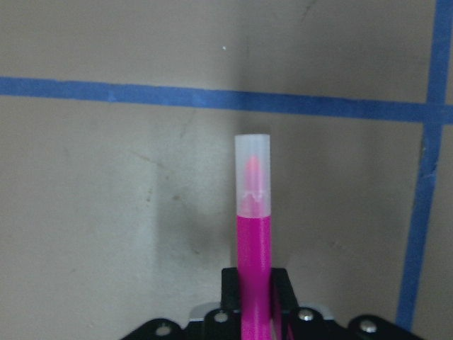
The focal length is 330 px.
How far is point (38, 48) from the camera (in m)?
0.173
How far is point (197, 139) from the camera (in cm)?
17.5
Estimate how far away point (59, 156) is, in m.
0.177
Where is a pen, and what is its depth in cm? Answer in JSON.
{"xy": [252, 146], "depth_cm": 14.7}
